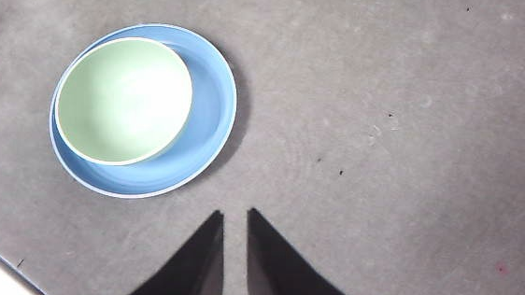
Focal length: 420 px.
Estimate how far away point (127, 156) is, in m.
0.42
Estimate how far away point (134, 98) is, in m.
0.46
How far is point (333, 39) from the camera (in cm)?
48.2
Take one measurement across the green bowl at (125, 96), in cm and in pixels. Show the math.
True size ≈ 13.7 cm
Edge pixels: (60, 133), (187, 70)
Size in the image = √((187 - 60)² + (133 - 70)²) = 142 px
